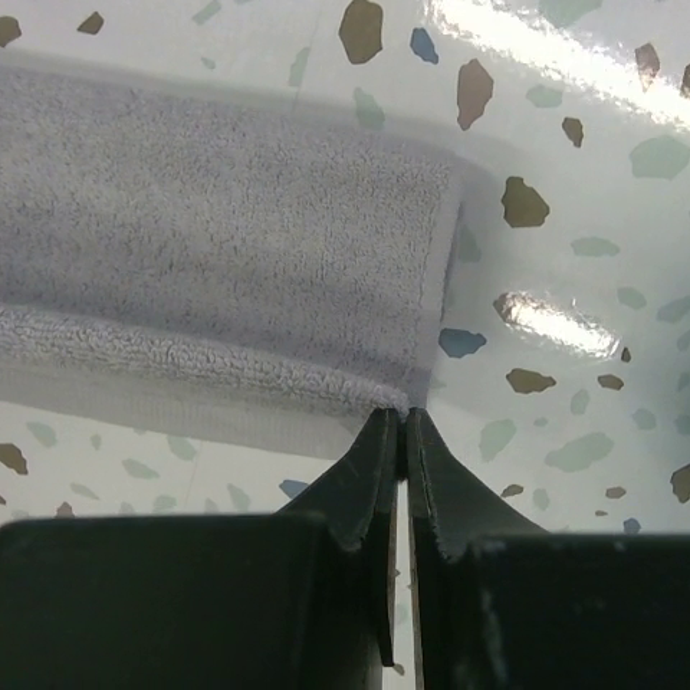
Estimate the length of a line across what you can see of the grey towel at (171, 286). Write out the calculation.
Real span ≈ 13.3 cm
Edges: (148, 426), (203, 101)
Span in the image = √((203 - 148)² + (426 - 101)²) = 330 px
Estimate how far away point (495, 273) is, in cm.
20.9
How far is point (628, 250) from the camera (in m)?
0.201
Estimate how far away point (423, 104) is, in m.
0.188
